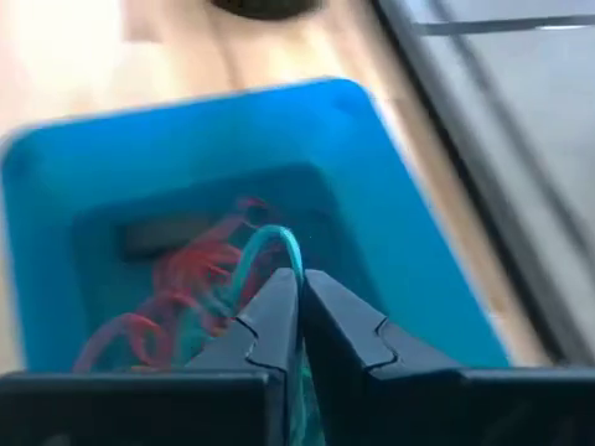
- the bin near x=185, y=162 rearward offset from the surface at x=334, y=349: 15.4cm.
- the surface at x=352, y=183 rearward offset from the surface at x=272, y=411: 21.9cm.
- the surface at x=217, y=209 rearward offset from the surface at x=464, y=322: 4.7cm.
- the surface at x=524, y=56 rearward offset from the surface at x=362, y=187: 145.5cm.
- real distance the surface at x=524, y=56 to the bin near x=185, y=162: 188.4cm.
